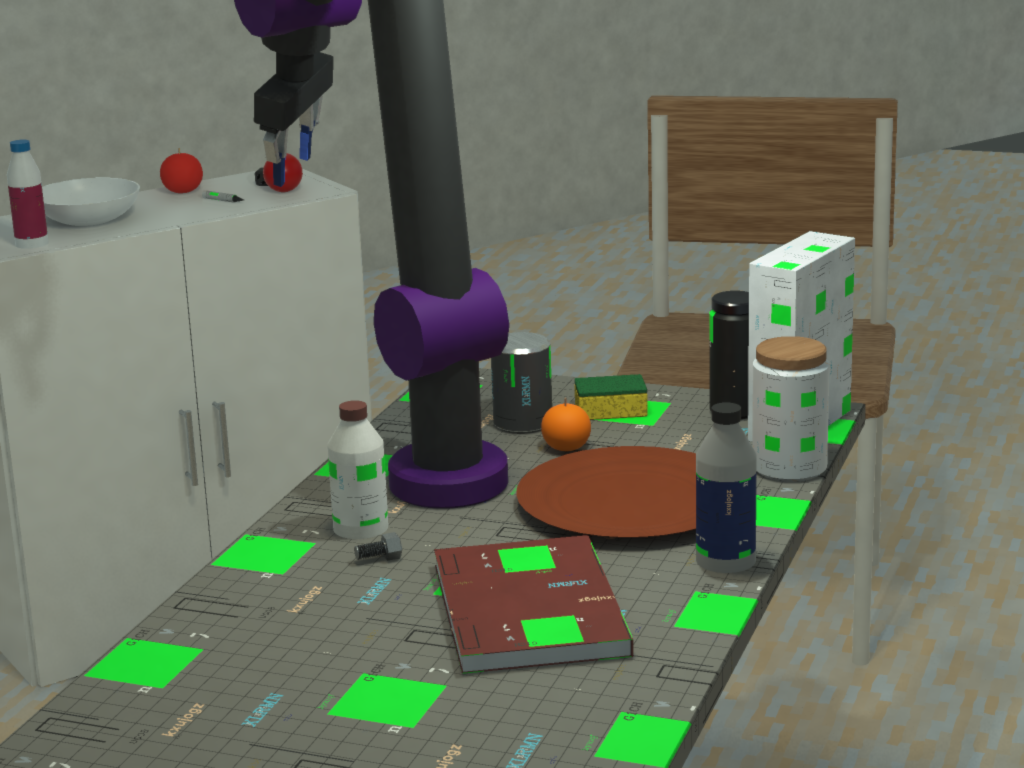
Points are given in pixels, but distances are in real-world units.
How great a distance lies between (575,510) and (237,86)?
121.48 inches

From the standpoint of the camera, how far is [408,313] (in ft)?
7.21

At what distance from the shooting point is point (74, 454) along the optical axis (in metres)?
3.21

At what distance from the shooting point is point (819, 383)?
2.27 m

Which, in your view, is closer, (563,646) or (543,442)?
(563,646)

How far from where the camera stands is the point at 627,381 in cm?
252.4

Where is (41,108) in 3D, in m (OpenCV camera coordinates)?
(-1.132, -0.663, 4.822)

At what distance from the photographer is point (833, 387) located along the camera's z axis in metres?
2.45

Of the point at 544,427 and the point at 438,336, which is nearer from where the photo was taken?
the point at 438,336

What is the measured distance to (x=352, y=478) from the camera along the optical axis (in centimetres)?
217.0

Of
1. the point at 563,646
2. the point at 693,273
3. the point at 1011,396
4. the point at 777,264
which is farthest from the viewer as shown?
the point at 693,273

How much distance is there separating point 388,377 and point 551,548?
2.57 m

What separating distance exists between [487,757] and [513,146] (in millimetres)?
3970

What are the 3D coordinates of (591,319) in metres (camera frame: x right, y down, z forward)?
(0.198, -0.161, 4.998)

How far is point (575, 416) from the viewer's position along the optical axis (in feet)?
7.83

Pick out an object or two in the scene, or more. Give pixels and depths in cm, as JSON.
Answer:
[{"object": "plate", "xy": [614, 491], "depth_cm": 228.3}, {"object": "jar", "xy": [790, 408], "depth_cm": 226.5}]

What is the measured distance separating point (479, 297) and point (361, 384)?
1.27m

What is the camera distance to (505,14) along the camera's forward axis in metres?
5.46
